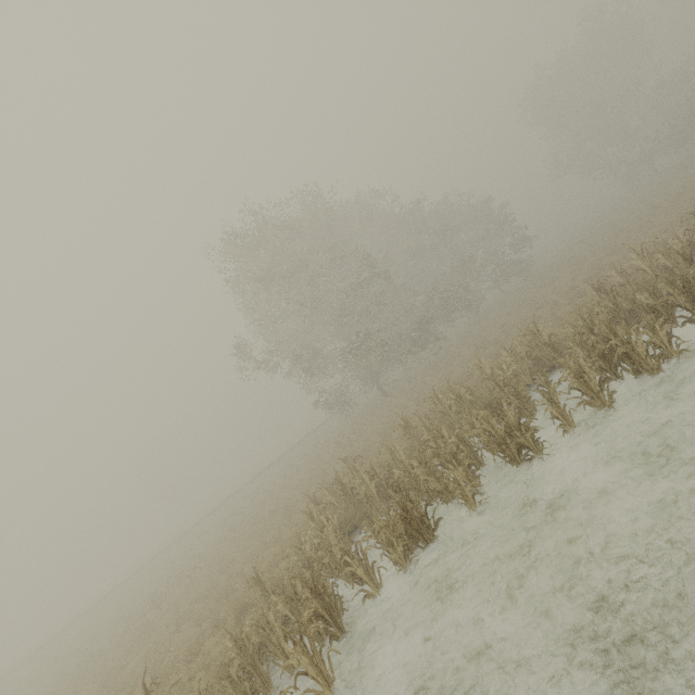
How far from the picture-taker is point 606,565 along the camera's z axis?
17.9 ft

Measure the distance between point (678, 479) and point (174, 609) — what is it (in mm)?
18443

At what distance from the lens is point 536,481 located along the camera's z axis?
8109mm

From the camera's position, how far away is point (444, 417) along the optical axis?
12.8 meters

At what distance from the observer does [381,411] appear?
76.1ft

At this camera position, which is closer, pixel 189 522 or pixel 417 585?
pixel 417 585

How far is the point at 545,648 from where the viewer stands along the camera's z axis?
497 cm

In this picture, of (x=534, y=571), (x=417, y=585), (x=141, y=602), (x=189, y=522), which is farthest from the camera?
(x=189, y=522)

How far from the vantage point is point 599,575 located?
5.38m

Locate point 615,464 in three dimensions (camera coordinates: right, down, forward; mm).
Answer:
(5440, 2373, 7062)

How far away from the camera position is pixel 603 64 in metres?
32.9

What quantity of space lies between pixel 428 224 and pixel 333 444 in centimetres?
1941

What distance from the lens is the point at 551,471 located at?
8070mm

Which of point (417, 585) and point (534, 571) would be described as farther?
point (417, 585)

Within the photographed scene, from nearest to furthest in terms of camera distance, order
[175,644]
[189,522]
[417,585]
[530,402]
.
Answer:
[417,585], [530,402], [175,644], [189,522]

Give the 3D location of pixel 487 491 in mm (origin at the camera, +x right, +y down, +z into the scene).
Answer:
(3614, 3727, 9000)

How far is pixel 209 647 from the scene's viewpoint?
9.72 m

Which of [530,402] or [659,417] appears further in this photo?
[530,402]

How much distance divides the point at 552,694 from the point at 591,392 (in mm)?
5807
